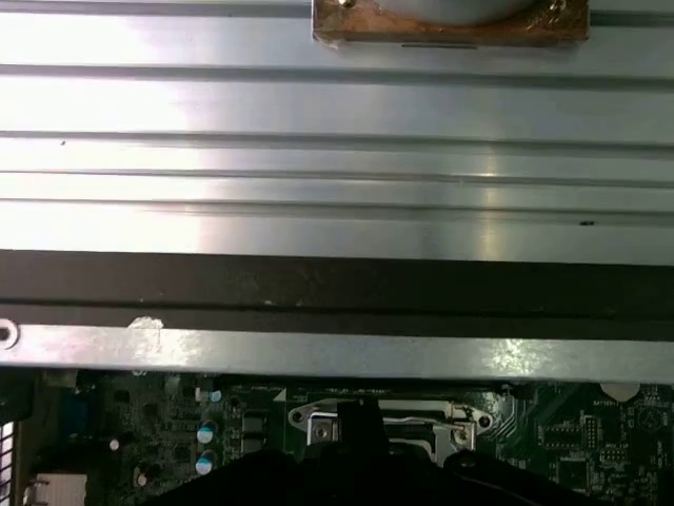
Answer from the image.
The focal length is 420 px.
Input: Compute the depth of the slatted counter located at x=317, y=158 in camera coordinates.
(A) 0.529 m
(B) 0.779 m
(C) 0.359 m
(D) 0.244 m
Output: (D) 0.244 m
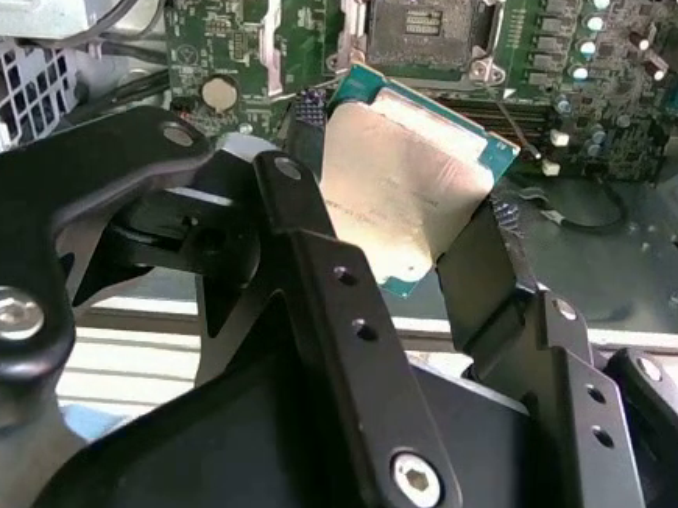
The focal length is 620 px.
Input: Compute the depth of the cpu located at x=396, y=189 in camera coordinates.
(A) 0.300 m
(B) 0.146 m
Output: (B) 0.146 m
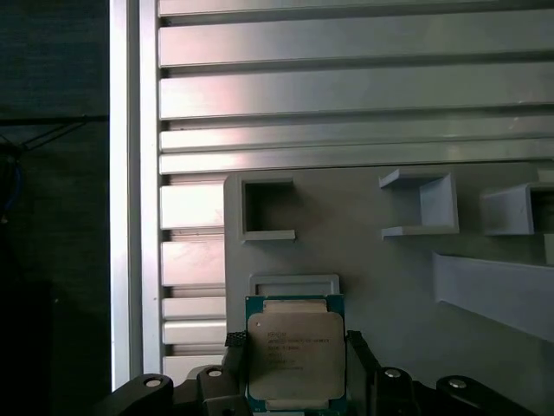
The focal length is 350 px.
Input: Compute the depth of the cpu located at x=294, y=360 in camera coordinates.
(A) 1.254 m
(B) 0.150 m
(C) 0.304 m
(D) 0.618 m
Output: (B) 0.150 m
